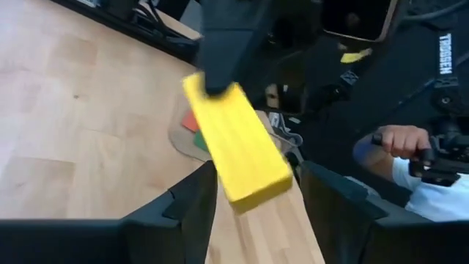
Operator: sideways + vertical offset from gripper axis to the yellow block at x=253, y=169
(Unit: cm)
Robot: left by 0.4 centimeters, then up by 1.4 centimeters
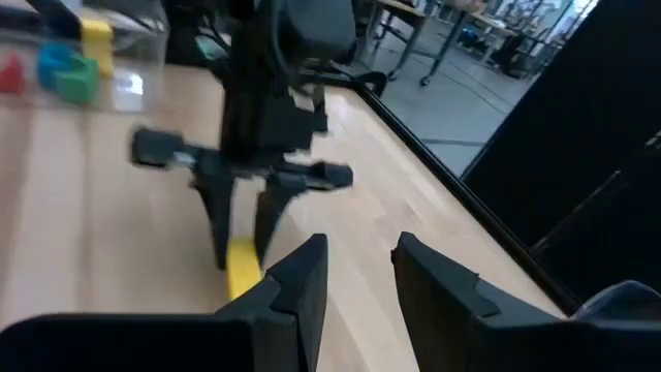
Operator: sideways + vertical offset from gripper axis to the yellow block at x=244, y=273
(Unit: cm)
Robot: left by 8.0 centimeters, then down by 9.8 centimeters
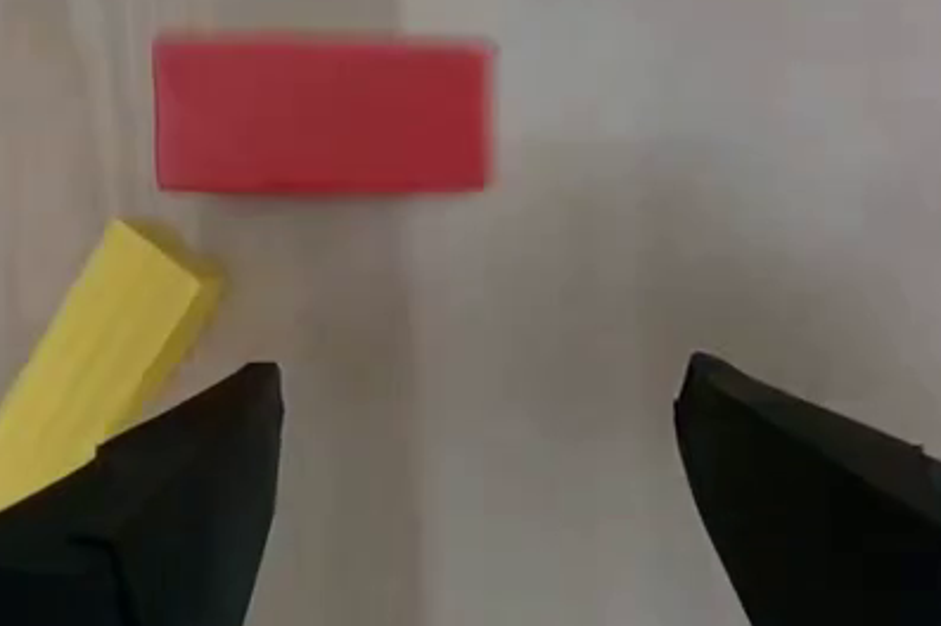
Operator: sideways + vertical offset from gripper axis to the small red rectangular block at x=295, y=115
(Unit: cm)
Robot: left by 3.4 centimeters, then up by 3.0 centimeters
